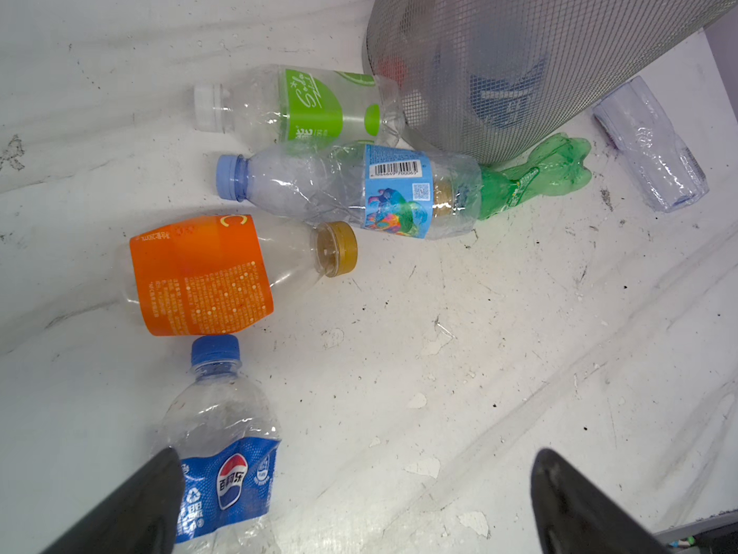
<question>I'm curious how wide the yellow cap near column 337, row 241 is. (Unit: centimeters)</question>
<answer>~3.1 cm.</answer>
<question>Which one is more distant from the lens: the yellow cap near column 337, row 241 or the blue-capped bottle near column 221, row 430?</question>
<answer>The yellow cap.</answer>
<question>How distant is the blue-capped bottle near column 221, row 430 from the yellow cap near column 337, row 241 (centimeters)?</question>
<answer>~13.7 cm.</answer>
